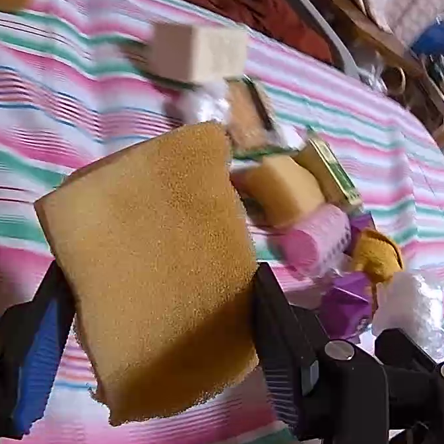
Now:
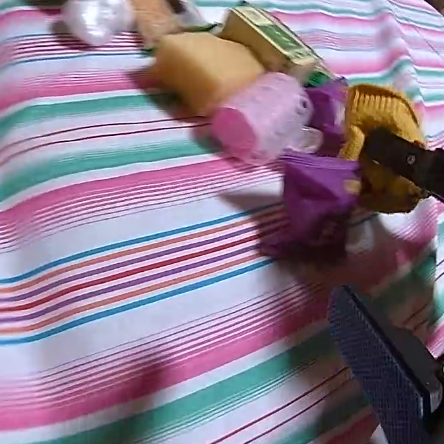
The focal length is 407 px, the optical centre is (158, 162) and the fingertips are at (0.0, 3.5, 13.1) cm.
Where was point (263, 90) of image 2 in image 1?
[326, 221]
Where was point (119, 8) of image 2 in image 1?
[227, 112]
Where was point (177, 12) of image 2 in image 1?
[266, 129]
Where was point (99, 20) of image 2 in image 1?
[210, 120]
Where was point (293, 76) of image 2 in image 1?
[344, 212]
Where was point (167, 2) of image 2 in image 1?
[259, 116]
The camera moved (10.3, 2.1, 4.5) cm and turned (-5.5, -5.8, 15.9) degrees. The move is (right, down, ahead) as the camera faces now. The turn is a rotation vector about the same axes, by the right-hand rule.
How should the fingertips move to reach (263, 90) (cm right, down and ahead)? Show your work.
Match in image 1: (326, 221)
Lens distortion: too large to triangulate
Estimated depth ≈ 24.7 cm
Right of the camera ≈ 6.6 cm
Down from the camera ≈ -4.6 cm
Offset = (right, down, depth) - fingertips = (6.6, -4.6, 24.7) - (0.0, 3.5, 13.1) = (6.6, -8.1, 11.6) cm
Between the fingers? no
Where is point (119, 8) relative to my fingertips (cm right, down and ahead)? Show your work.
Match in image 1: (227, 112)
Lens distortion: small
Corrected for the turn = (227, 112) rotated by (5.5, 5.8, -15.9) degrees = (249, 47)
Disparity in x = 249 - 119 = 130 px
Pixels from centre = 249 - 158 = 91 px
Depth = (focal length × move right - pixels from centre × move ahead) / disparity = (407 × 10.3 - 91 × 4.5) / 130 = (4192.1 - 409.5) / 130 = 3782.6 / 130 = 29.1 cm
Right of the camera ≈ -2.9 cm
Down from the camera ≈ -11.7 cm
Offset = (right, down, depth) - fingertips = (-2.9, -11.7, 29.1) - (0.0, 3.5, 13.1) = (-2.9, -15.2, 16.0) cm
Between the fingers? no
